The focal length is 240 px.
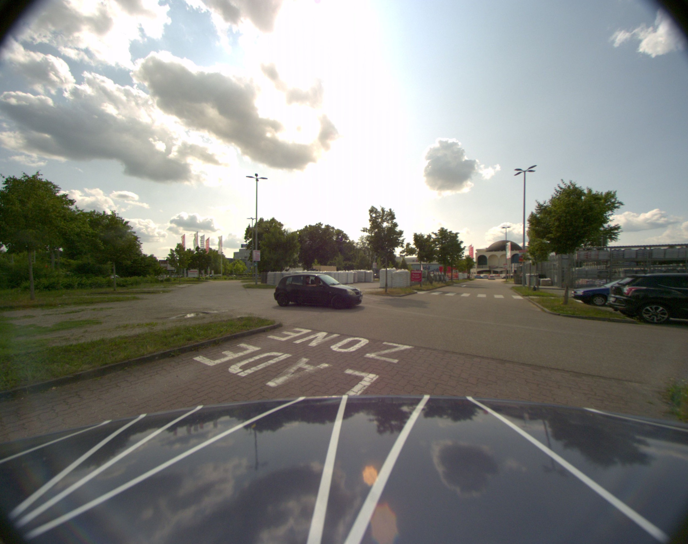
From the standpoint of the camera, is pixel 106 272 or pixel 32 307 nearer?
pixel 32 307

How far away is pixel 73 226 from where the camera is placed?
12313 mm

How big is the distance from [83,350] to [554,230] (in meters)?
15.7

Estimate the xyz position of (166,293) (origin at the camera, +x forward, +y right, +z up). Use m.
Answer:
(18.91, -14.03, -1.45)

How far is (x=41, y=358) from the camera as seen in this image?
12.7 feet

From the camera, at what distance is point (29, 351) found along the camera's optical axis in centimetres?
465

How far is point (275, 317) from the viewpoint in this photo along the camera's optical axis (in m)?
8.49

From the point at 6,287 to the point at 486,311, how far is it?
30697 mm

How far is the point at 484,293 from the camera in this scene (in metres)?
20.5

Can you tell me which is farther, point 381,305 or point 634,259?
point 634,259

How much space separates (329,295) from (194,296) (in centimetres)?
1256

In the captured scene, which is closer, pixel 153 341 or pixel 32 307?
pixel 153 341

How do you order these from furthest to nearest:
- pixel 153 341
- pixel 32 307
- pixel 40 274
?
pixel 40 274 → pixel 32 307 → pixel 153 341

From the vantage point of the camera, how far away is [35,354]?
4554 mm

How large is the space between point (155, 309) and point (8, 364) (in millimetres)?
7163

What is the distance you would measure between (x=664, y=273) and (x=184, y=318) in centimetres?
4097

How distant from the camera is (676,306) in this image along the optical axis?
719 centimetres

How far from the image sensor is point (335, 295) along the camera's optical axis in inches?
362

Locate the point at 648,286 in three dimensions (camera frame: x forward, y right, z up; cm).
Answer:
(770, 965, -37)

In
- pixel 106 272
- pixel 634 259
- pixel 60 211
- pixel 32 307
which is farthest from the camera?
pixel 106 272

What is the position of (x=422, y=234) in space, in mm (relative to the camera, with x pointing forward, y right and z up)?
(23156, 7435, 3804)

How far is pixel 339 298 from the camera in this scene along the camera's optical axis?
9380 millimetres

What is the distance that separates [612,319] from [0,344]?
16.6 m
